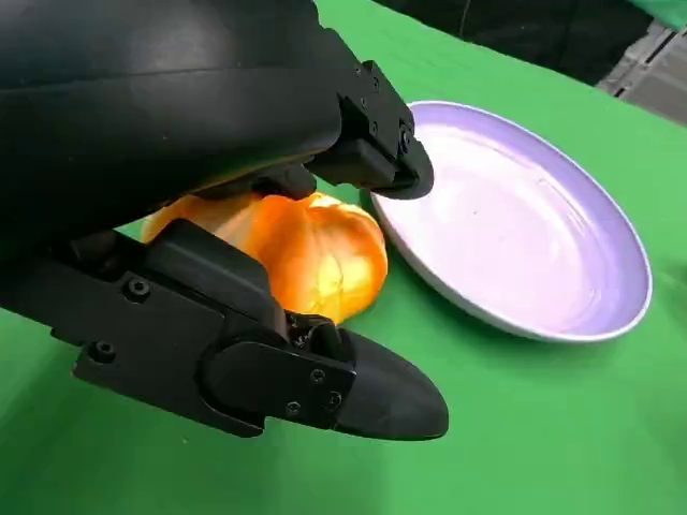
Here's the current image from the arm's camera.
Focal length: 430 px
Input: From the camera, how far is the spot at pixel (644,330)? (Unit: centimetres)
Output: Roughly 27.0 centimetres
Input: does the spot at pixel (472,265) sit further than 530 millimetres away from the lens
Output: No
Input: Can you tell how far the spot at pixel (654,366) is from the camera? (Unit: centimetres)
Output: Roughly 25.2 centimetres
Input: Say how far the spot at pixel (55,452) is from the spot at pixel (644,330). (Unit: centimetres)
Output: Roughly 31.6 centimetres
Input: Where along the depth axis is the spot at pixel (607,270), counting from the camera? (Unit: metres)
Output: Roughly 0.280 metres
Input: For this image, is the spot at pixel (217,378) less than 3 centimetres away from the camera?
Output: No
